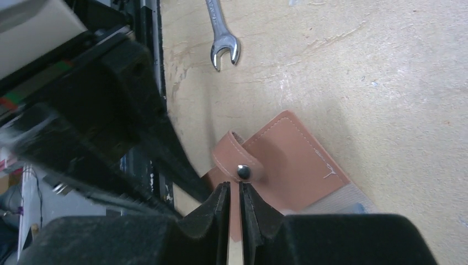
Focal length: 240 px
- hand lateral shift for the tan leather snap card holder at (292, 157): 4 centimeters to the right
